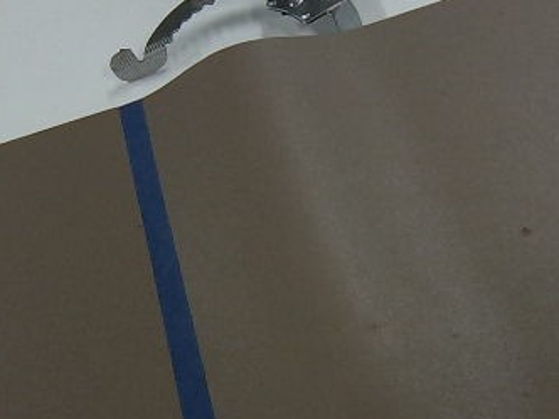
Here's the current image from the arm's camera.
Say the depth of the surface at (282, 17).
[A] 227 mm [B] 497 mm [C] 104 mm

B

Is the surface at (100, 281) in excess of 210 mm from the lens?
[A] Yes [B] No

A

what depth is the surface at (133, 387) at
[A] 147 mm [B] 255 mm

B

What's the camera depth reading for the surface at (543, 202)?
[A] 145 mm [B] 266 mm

B

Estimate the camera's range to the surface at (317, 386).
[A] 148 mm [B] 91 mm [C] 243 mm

C

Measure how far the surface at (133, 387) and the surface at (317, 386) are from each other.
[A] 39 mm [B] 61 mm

B

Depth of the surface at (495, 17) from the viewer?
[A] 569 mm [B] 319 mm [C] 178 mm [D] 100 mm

B

